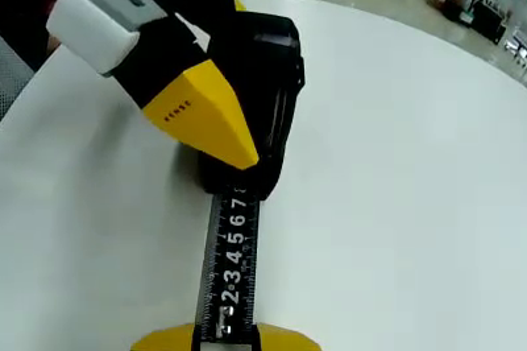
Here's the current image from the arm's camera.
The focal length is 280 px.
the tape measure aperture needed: 23 millimetres
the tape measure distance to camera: 115 millimetres
